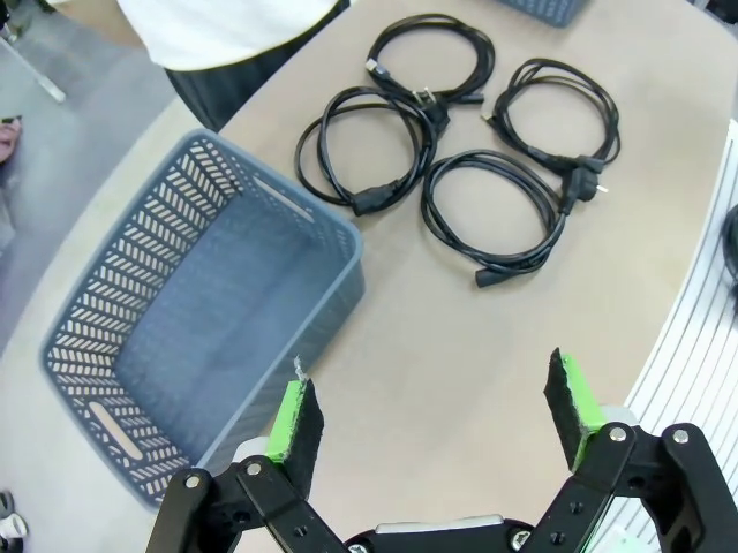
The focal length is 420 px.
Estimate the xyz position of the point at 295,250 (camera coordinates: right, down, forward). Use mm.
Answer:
(-83, -36, 460)

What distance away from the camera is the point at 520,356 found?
0.410 metres

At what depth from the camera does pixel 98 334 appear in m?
0.406

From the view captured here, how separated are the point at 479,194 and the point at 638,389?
1.222 ft

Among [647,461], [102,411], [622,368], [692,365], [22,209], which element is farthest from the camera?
[22,209]

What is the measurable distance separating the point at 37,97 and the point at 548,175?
3.047 m

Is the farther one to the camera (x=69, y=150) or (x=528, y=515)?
(x=69, y=150)

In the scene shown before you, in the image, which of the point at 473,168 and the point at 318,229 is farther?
the point at 473,168

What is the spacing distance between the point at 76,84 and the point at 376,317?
260.2 cm

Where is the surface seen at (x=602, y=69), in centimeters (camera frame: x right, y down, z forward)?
(33.6, -30.9, 48.4)

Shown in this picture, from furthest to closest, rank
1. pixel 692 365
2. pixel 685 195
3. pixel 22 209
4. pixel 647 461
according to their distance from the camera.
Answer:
1. pixel 22 209
2. pixel 692 365
3. pixel 685 195
4. pixel 647 461

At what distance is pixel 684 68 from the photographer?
18.63 inches

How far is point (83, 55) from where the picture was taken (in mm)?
1948

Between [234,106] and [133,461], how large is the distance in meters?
0.527

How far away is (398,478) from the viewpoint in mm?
393

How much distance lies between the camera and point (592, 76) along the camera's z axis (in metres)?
0.483

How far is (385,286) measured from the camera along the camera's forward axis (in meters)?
0.443

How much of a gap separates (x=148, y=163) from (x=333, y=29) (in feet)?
4.697

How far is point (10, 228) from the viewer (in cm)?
165.8

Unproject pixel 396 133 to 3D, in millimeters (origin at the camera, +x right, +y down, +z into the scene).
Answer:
(32, -183, 487)

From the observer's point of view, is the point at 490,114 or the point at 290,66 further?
the point at 290,66

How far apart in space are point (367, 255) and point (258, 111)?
258mm

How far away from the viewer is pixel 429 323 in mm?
429
